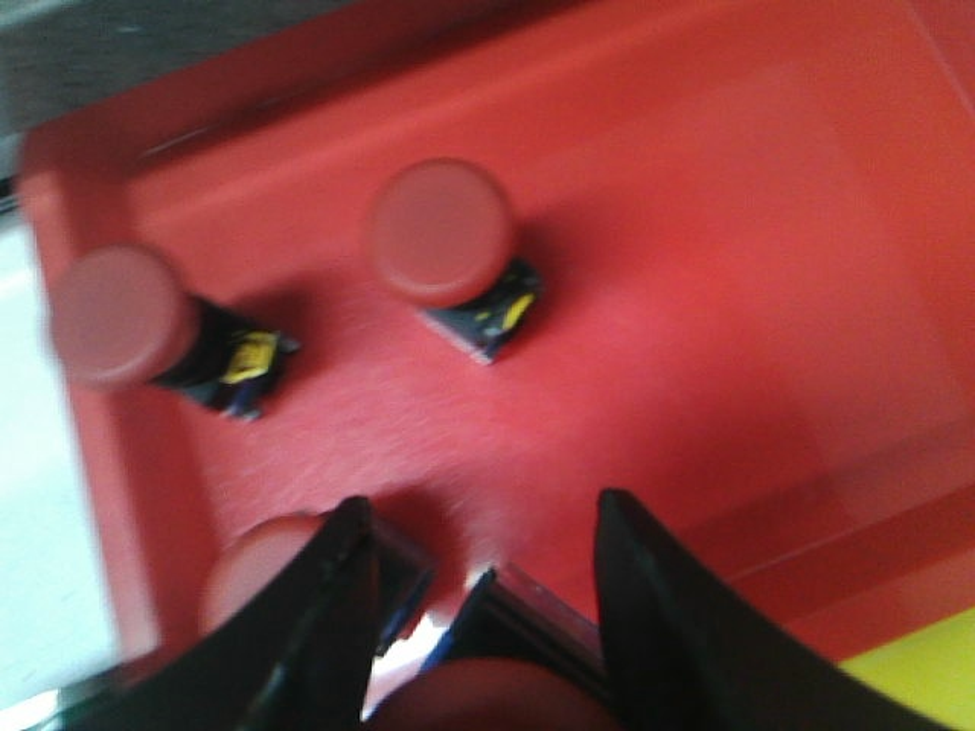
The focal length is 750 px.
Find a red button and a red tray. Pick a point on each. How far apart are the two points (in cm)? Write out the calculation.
Red button: pixel (442, 221), depth ≈ 18.6 cm
Red tray: pixel (739, 178), depth ≈ 25.7 cm
Gap in the image plane ≈ 10.1 cm
Depth gap = 25.7 − 18.6 = 7.1 cm
Distance = √(gap in the image plane² + depth gap²) = √(10.1² + 7.1²) = 12.3 cm
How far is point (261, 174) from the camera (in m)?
0.277
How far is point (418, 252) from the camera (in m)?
0.186
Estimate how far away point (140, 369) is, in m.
0.188
